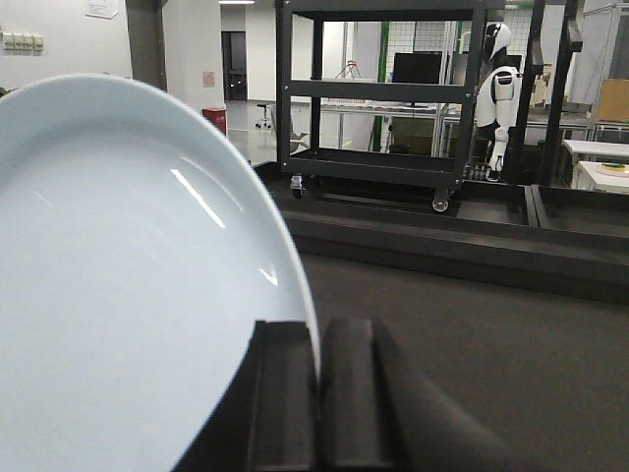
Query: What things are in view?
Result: White dish, dark gripper fingers, black wheeled rack, humanoid robot, monitor, tables, dark surface
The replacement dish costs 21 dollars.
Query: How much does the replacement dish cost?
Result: The replacement dish costs 21 dollars.
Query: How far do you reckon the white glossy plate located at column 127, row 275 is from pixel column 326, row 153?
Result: about 195.4 centimeters
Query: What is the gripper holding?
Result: It is holding a glossy white plate or shallow dish.
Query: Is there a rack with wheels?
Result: Yes, there is a black rack on wheels in the background.
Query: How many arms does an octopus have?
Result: Eight arms
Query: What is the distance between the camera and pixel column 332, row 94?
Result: about 183.0 centimeters
